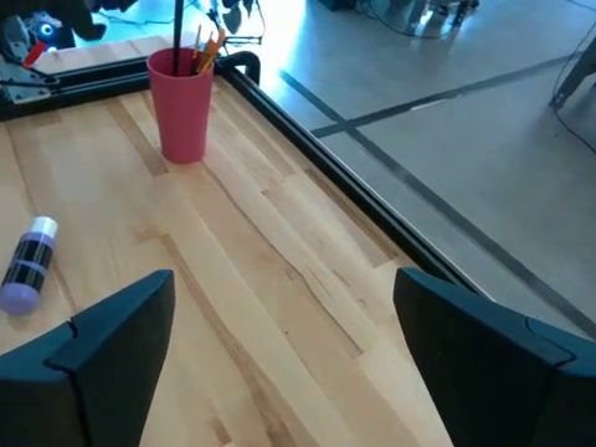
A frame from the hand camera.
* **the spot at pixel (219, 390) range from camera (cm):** 34.2
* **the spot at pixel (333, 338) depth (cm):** 39.6
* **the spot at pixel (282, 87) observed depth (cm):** 234.1
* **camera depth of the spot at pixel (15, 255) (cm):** 36.0
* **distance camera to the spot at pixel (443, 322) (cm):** 8.9
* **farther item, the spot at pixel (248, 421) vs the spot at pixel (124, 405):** spot at pixel (248, 421)
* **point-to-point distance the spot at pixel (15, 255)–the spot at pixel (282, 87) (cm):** 215.1
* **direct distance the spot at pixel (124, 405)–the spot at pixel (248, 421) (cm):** 29.0
